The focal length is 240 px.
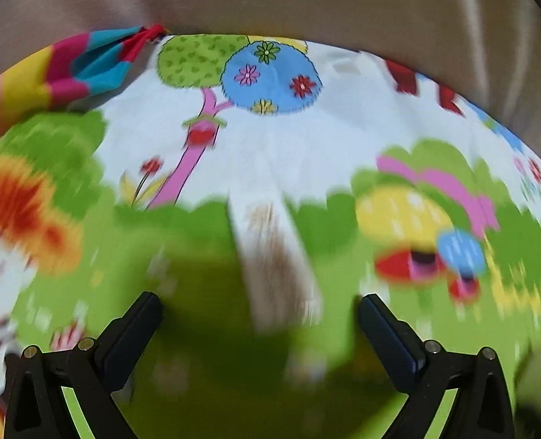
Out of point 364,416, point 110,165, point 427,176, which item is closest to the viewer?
point 364,416

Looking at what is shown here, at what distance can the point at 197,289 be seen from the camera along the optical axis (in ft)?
0.375

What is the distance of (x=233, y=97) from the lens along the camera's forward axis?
209 millimetres

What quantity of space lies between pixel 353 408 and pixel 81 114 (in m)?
0.289

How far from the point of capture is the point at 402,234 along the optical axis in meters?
0.141

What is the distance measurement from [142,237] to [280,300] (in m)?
0.093

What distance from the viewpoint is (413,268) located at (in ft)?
0.413

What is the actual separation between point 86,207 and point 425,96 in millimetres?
320

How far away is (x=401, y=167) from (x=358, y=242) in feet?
0.325

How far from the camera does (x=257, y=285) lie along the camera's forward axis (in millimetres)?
102

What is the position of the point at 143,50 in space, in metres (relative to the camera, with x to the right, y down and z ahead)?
(-0.135, -0.185, 0.180)

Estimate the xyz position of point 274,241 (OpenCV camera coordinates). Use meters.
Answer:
(0.002, 0.011, 0.115)

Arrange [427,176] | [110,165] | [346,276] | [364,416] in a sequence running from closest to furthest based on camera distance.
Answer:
[364,416]
[346,276]
[110,165]
[427,176]

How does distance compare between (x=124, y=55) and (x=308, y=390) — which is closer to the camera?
(x=308, y=390)

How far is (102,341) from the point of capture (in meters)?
0.061

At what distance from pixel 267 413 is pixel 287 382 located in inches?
0.71

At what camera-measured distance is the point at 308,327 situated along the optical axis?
10.5 centimetres

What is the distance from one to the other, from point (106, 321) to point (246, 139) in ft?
0.547

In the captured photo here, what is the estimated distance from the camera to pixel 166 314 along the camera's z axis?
0.344 feet

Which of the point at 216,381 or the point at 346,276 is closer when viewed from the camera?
the point at 216,381

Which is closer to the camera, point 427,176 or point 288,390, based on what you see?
point 288,390

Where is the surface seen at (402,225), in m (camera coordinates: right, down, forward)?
(0.091, 0.004, 0.145)

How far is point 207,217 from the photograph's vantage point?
5.60 inches
